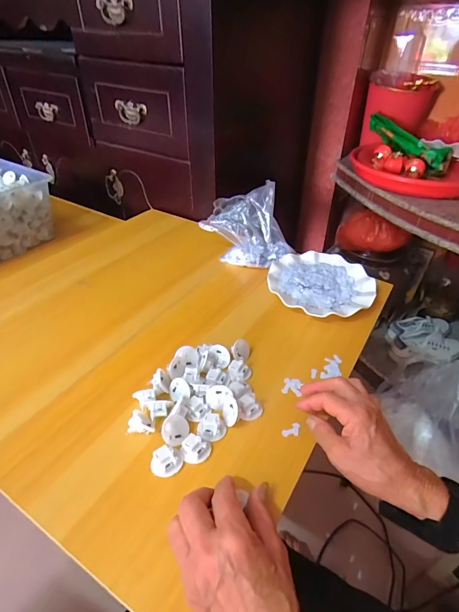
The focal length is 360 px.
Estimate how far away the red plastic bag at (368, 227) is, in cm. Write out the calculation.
Edges: (335, 236), (411, 235)
True span ≈ 23.2 cm
Apparent span = √((411 − 335)² + (236 − 235)²) = 76 px
Distance = focal length × true span ÷ apparent span = 360 × 23.2 ÷ 76 = 109.9 cm
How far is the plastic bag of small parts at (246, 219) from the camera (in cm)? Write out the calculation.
Edges: (199, 225), (274, 197)
True span ≈ 15.7 cm
Apparent span = √((274 − 199)² + (225 − 197)²) = 80 px
Distance = focal length × true span ÷ apparent span = 360 × 15.7 ÷ 80 = 70.7 cm
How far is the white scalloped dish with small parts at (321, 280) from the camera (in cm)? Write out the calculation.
Edges: (267, 277), (376, 293)
True span ≈ 19.6 cm
Apparent span = √((376 − 267)² + (293 − 277)²) = 110 px
Distance = focal length × true span ÷ apparent span = 360 × 19.6 ÷ 110 = 64.1 cm
